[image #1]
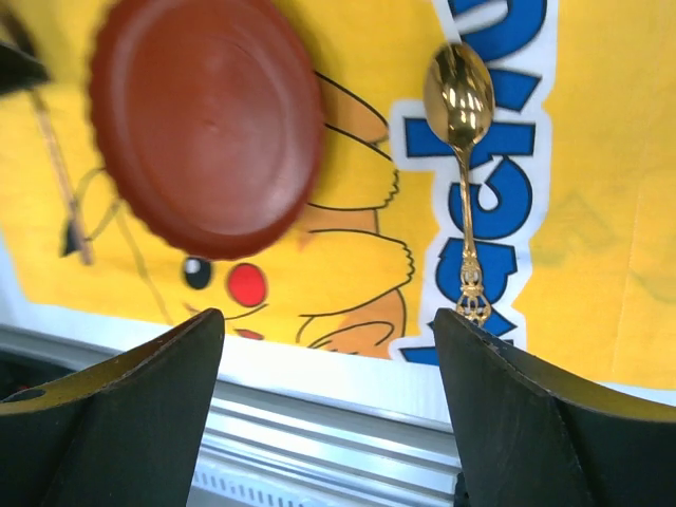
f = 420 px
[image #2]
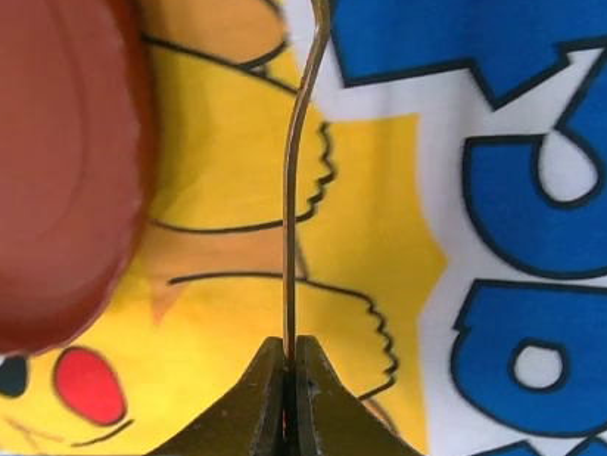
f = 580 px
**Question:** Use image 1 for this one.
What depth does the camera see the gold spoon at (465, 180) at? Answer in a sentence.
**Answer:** The distance from the camera to the gold spoon at (465, 180) is 227 millimetres.

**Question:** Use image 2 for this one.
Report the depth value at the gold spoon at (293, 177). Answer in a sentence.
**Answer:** From the look of it, the gold spoon at (293, 177) is 140 millimetres from the camera.

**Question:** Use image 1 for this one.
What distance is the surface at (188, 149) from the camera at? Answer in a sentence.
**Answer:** The estimated depth of the surface at (188, 149) from the camera is 281 millimetres.

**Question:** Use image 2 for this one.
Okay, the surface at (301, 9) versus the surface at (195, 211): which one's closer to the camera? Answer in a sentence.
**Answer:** Looking at the surface at (301, 9) and the surface at (195, 211), what sits nearer the lens is the surface at (301, 9).

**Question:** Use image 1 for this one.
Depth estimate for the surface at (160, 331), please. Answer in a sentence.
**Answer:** The camera sees the surface at (160, 331) at a depth of 370 millimetres.

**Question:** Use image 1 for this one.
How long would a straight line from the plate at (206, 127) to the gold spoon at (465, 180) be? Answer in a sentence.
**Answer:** The direct distance between the plate at (206, 127) and the gold spoon at (465, 180) works out to 168 millimetres.

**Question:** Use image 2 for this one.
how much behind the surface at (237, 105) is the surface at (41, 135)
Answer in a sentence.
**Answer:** Measured from the camera, the surface at (41, 135) sits behind the surface at (237, 105) by 31 millimetres.

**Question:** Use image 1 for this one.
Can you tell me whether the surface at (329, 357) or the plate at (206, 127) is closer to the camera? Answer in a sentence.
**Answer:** Looking at the surface at (329, 357) and the plate at (206, 127), the camera sits closer to the plate at (206, 127).

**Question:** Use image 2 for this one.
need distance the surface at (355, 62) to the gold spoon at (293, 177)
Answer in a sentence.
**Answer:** Measured in 3D, the distance from the surface at (355, 62) to the gold spoon at (293, 177) is 30 millimetres.

